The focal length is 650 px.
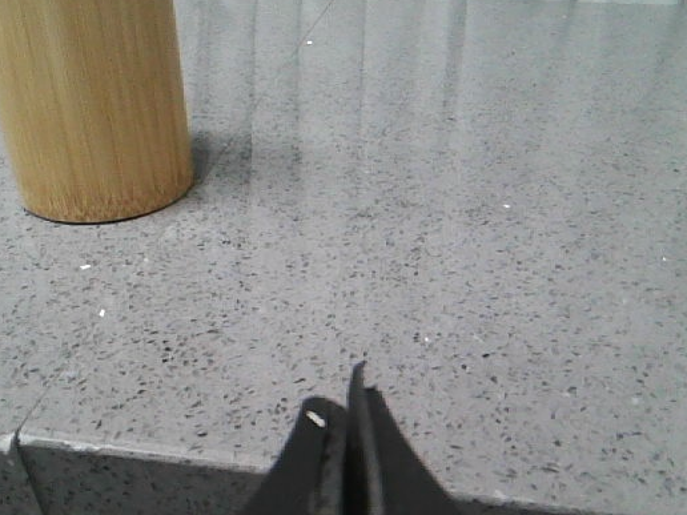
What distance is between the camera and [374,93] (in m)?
0.441

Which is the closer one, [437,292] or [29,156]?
[437,292]

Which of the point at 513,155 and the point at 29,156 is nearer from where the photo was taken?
the point at 29,156

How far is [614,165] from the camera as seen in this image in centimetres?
34.8

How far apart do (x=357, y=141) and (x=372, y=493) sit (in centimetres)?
30.5

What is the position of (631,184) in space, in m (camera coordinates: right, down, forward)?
(0.142, -0.036, 0.330)

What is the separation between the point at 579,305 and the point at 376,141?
0.553 feet

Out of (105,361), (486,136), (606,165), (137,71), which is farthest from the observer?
(486,136)

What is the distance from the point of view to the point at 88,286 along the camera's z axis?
247 millimetres

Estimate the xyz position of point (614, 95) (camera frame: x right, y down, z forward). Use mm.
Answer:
(180, -108, 445)

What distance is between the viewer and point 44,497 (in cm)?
19.1

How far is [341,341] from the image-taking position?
223mm

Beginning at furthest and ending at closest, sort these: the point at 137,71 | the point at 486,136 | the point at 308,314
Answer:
the point at 486,136 > the point at 137,71 > the point at 308,314

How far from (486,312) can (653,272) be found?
2.96 inches

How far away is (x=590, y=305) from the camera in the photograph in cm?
24.2

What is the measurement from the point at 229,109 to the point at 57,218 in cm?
15.7

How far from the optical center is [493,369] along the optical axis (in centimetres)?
21.2

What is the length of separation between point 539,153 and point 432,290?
15.0cm

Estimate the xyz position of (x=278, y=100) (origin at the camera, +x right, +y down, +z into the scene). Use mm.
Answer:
(-42, -102, 428)

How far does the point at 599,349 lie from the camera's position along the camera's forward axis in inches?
8.73

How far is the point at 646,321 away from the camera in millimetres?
235

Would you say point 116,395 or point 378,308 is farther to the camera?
point 378,308

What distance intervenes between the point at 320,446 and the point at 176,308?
6.11 inches
